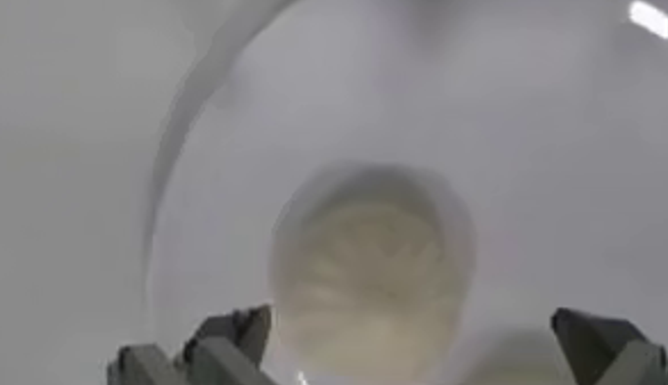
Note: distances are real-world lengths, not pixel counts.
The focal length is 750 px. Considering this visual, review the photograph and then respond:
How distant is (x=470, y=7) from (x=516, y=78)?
0.038 m

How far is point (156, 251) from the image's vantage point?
312mm

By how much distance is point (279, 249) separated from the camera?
12.82 inches

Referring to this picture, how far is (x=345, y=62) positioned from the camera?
316 mm

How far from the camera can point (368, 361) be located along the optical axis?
33.4 centimetres

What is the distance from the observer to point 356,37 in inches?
12.34

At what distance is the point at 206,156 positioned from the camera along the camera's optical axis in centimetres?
30.9

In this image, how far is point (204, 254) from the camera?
31.7 centimetres

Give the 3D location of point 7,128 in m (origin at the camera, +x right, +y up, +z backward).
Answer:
(-0.139, 0.028, -0.327)

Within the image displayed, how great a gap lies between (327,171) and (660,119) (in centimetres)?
15.5

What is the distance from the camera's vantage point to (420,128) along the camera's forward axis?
1.078 feet

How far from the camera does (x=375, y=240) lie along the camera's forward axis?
33.1 cm

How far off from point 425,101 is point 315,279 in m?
0.091

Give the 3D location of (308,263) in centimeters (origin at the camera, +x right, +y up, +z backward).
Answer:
(-1.0, -3.0, -32.8)

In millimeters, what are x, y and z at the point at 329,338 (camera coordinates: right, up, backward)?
(-1, -63, -331)

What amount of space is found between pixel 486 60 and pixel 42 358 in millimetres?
232

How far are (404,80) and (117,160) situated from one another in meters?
0.130

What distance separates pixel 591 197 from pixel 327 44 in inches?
5.50
